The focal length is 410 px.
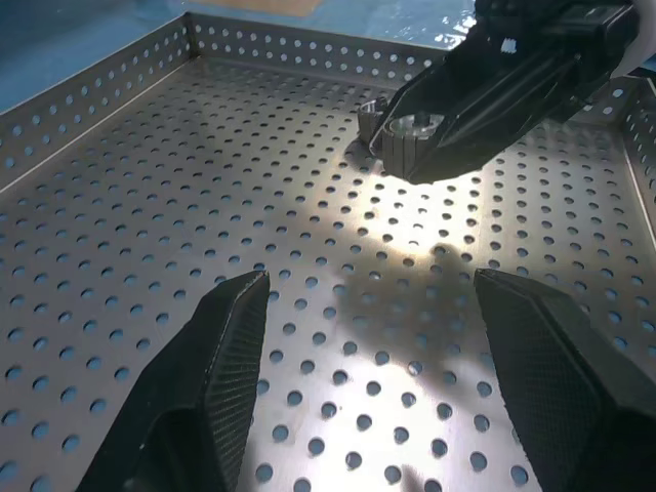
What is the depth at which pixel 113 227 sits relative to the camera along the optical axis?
0.764ft

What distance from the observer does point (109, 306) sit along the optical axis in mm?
195

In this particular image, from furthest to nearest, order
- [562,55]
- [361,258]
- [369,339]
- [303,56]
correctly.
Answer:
[303,56], [361,258], [369,339], [562,55]

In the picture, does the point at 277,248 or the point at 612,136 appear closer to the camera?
the point at 277,248

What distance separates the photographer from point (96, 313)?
0.630ft

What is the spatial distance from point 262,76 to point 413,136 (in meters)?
0.26

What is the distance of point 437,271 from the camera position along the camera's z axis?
0.22m

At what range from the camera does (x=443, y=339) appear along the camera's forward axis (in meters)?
0.19

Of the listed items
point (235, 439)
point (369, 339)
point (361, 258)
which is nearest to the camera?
point (235, 439)

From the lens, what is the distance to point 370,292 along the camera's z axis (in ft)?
0.67

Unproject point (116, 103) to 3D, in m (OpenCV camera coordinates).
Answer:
(-0.173, -0.117, 0.322)

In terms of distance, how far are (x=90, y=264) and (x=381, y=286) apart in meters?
0.15

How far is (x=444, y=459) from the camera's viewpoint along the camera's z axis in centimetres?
15.1

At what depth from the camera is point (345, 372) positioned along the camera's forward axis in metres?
0.17

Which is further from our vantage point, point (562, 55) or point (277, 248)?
point (277, 248)

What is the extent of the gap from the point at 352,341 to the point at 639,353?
0.435 ft

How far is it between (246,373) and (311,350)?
10.1 centimetres

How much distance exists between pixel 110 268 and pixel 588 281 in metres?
0.25

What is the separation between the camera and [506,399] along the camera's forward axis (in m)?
0.09

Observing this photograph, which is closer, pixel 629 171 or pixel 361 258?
pixel 361 258

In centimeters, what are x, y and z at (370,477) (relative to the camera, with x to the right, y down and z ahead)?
(1.5, 8.5, 14.6)

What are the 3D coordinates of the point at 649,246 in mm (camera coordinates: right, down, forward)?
(185, 0, 229)

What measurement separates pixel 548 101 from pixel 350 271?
0.12 metres
